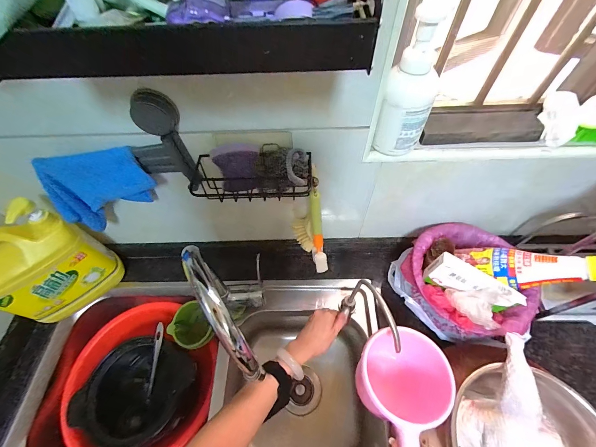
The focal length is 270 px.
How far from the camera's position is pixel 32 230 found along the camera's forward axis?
493mm

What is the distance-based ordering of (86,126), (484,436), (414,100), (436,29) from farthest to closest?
(86,126)
(484,436)
(414,100)
(436,29)

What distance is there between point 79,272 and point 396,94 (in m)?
0.68

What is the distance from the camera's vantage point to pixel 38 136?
0.66m

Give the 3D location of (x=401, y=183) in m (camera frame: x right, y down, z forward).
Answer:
(0.250, -0.098, 0.666)

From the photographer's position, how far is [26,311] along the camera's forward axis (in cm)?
54.4

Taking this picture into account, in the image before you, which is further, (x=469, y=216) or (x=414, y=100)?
(x=469, y=216)

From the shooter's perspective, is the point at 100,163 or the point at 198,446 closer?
the point at 198,446

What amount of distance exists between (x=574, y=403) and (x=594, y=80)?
53.4cm

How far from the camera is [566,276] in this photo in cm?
46.7

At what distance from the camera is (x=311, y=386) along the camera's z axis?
72.2cm

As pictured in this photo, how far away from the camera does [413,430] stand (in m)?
0.38

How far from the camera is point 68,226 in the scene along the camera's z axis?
52.5 centimetres

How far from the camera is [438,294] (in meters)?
0.52

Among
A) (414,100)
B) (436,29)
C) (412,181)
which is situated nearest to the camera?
(436,29)

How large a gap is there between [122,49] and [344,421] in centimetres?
78.6

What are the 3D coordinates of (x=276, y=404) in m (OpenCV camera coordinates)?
(-0.035, 0.294, 0.448)

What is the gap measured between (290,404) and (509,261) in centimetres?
58.8

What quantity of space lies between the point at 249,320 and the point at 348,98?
521 millimetres

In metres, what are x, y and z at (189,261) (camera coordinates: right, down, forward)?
(-0.146, 0.052, 0.370)

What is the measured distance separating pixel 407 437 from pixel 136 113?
1.865ft

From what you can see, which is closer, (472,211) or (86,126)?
(472,211)

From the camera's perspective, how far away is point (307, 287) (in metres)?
0.68
